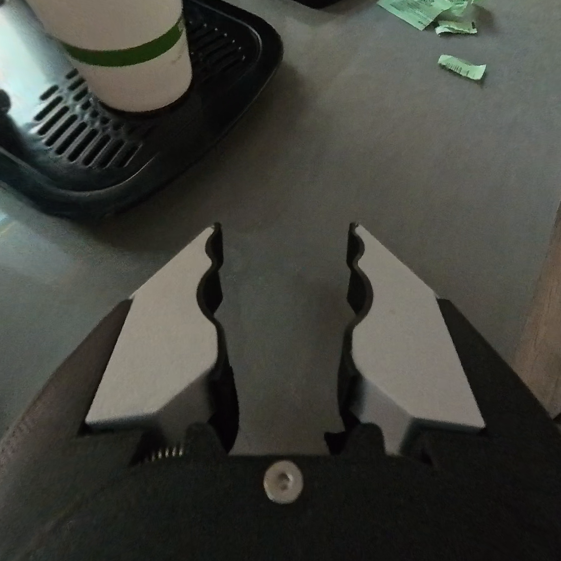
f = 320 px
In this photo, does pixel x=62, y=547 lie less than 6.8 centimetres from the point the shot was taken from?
yes
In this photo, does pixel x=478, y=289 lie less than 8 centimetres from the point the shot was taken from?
no
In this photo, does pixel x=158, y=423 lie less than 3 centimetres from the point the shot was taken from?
no
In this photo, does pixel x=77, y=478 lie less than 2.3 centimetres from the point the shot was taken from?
no
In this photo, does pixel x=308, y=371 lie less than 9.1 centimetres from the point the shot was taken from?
no
